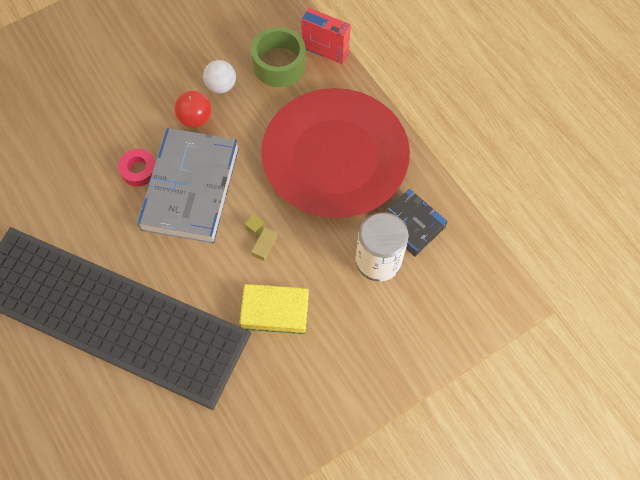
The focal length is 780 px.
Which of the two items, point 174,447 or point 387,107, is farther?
point 387,107

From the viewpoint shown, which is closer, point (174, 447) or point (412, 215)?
point (174, 447)

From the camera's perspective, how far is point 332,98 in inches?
53.89

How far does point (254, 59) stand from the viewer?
1.362m

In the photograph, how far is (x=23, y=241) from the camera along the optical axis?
125.9 centimetres

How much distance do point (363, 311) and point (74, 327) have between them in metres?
0.446

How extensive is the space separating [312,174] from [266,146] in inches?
3.59

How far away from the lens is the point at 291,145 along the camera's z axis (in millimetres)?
1344

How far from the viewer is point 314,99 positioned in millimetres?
1367

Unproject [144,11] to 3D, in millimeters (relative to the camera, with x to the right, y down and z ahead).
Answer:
(-327, -426, 1462)

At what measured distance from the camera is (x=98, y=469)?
1.136m

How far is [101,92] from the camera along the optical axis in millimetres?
1391

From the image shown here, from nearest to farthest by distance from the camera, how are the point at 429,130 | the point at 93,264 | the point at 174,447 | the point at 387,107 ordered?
the point at 174,447 < the point at 93,264 < the point at 387,107 < the point at 429,130

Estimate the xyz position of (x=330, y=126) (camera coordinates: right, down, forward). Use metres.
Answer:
(0.018, -0.197, 1.361)

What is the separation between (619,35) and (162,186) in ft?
5.099

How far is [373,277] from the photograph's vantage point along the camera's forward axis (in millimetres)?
1235

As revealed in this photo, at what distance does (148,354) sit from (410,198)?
1.582 feet
